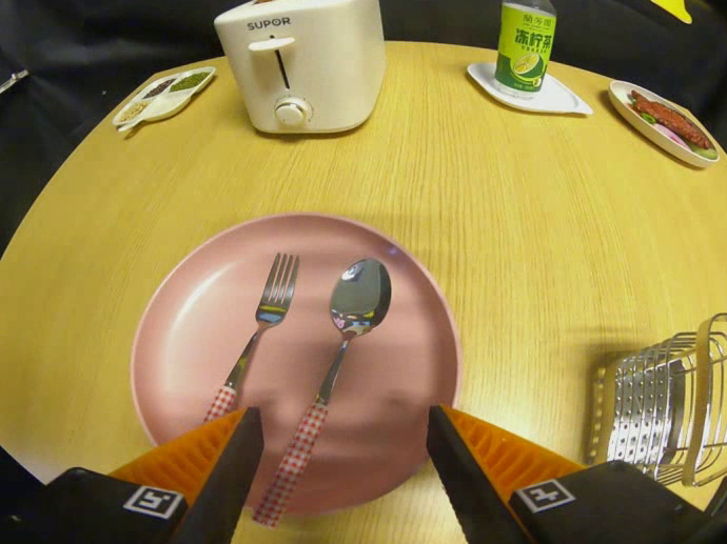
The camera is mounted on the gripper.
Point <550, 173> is 0 mm above the work surface.
